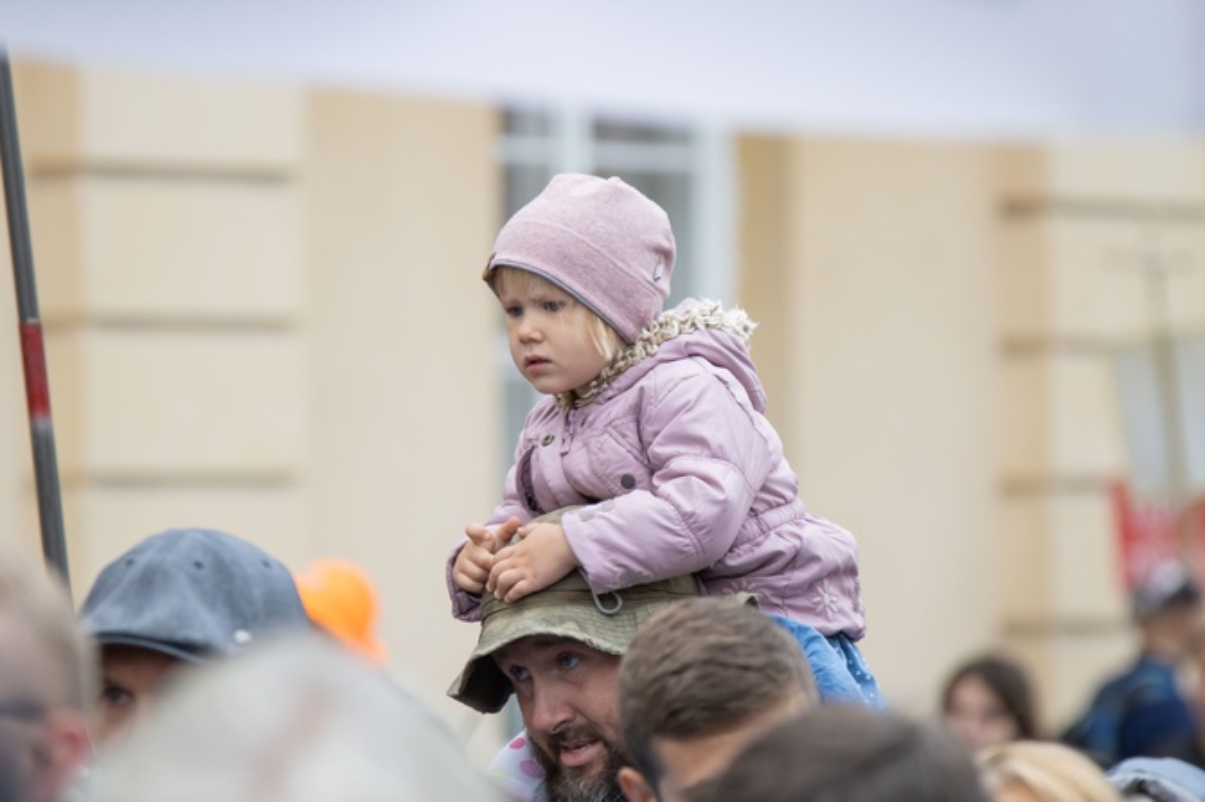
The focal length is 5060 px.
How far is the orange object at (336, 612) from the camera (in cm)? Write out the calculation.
Edge pixels: (295, 583), (382, 645)
Physical span ~ 24.5 cm
Span in the image = sqrt((382 - 295)**2 + (645 - 583)**2) = 107 px
Depth = focal length * physical span / span in the image = 5060 * 24.5 / 107 = 1158.6 cm
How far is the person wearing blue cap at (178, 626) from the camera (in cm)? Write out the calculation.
Edge pixels: (94, 739), (307, 616)
Physical span ~ 31.3 cm
Span in the image = sqrt((307 - 94)**2 + (739 - 616)**2) = 246 px
Depth = focal length * physical span / span in the image = 5060 * 31.3 / 246 = 643.8 cm
